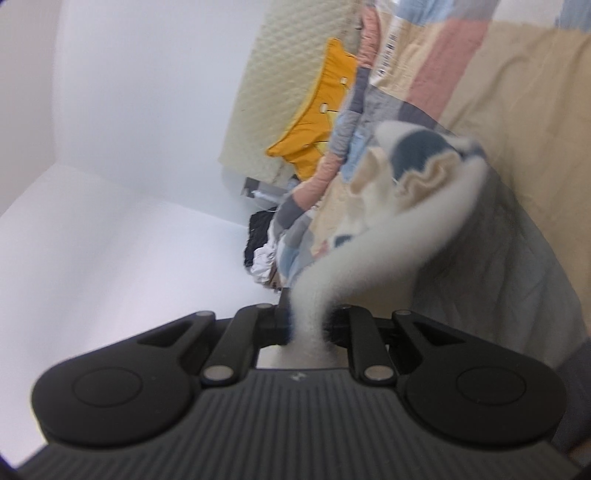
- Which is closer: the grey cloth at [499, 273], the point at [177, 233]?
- The grey cloth at [499, 273]
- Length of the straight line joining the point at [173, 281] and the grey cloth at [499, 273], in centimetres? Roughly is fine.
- 159 centimetres
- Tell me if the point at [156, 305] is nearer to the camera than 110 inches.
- Yes
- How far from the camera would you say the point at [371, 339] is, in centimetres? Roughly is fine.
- 7 centimetres
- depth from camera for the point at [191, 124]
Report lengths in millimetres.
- 1487 millimetres
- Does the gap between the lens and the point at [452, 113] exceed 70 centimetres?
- No
